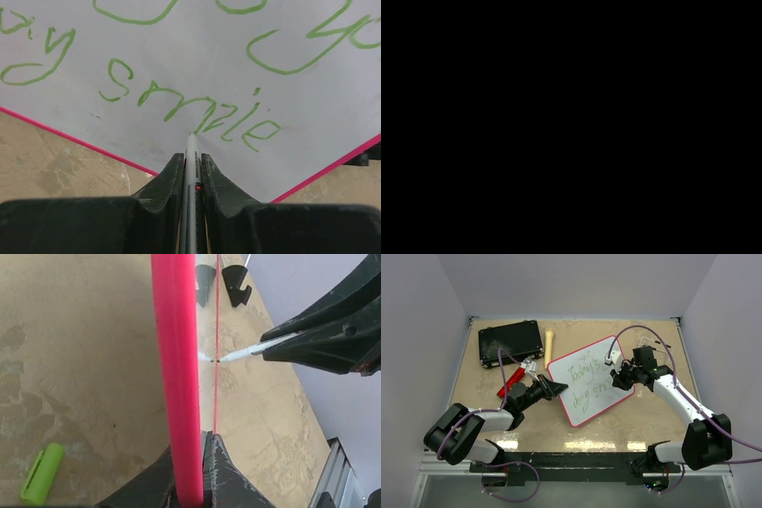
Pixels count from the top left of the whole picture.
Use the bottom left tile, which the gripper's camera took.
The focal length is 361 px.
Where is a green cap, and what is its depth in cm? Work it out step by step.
Position in the image: (42, 475)
Endpoints: (30, 468), (53, 478)
Size in the image = √((53 - 30)² + (478 - 468)²) = 25 px
Physical size ≈ 1.5 cm
Depth = focal length × physical size / size in the image = 361 × 1.5 / 25 = 21.7 cm
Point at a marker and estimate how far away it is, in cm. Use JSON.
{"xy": [241, 352], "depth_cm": 33.2}
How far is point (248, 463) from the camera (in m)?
0.45
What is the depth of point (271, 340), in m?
0.32
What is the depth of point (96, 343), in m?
0.31
